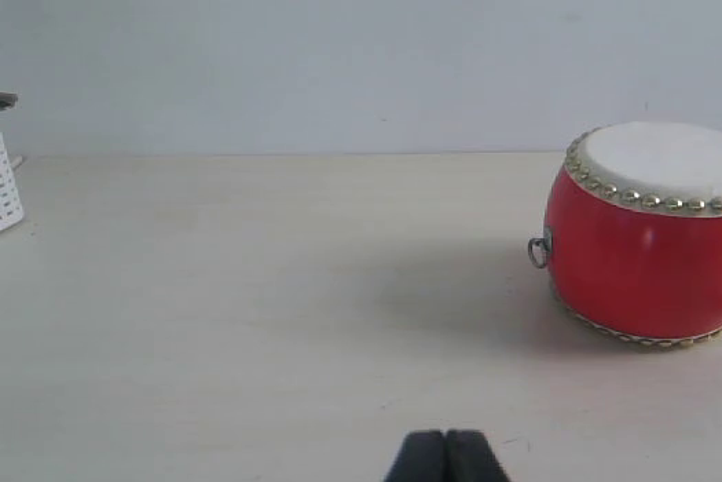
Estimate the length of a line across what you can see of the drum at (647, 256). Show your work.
True size: about 14.0 cm
Endpoints: (616, 335), (701, 127)
Size in the image = sqrt((701 - 616)^2 + (335 - 127)^2) = 225 px
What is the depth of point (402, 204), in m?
0.570
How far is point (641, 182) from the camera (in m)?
0.373
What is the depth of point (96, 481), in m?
0.330
